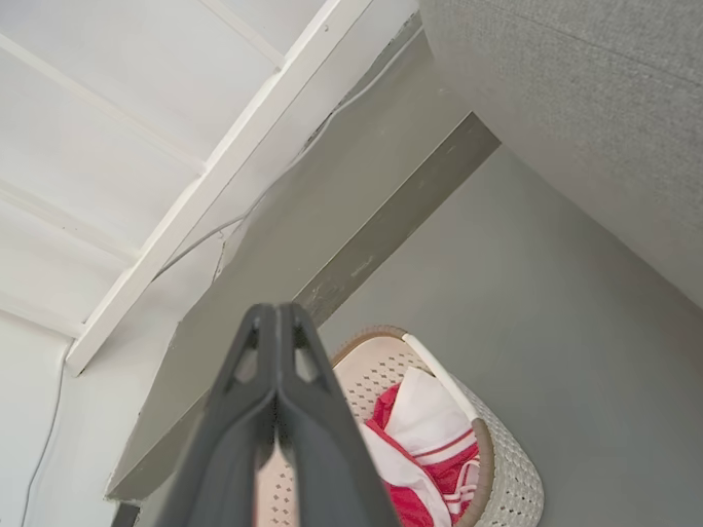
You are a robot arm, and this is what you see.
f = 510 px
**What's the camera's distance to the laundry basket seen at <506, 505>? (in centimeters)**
39.2 centimeters

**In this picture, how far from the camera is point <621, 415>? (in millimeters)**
470 millimeters

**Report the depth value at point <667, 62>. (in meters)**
0.223 meters

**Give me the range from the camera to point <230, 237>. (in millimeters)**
1038 millimeters

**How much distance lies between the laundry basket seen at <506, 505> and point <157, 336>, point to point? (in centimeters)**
78.9 centimeters

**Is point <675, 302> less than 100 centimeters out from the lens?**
yes

